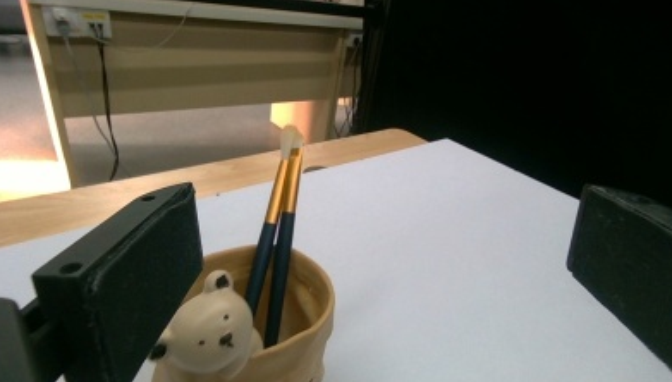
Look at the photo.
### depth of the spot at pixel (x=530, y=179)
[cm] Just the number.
50.9

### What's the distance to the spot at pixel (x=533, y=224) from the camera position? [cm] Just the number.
41.0

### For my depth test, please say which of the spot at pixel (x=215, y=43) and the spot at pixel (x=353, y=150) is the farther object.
spot at pixel (x=215, y=43)

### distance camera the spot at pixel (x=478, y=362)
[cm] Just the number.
24.5

